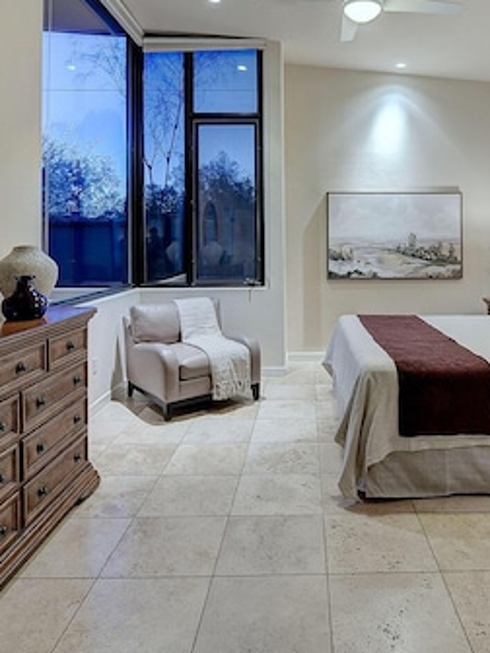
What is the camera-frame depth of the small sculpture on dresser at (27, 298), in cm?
254.9
